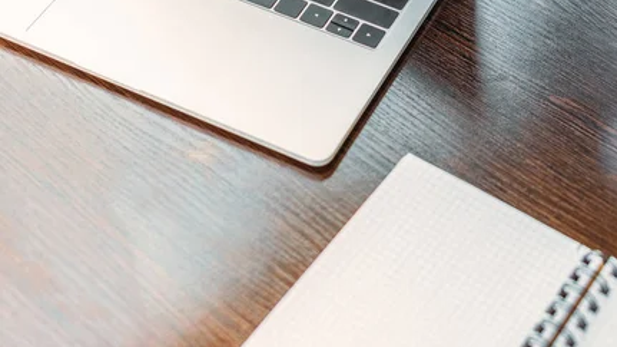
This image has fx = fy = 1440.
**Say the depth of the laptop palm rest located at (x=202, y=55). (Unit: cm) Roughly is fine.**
95 centimetres.

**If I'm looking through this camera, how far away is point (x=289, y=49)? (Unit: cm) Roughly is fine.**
95 centimetres.

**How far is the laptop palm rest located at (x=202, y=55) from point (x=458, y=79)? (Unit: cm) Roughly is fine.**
17 centimetres.

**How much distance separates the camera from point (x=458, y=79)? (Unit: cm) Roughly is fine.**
95 centimetres.

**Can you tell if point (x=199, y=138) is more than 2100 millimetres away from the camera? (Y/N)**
N.

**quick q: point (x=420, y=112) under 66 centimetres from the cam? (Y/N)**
N.

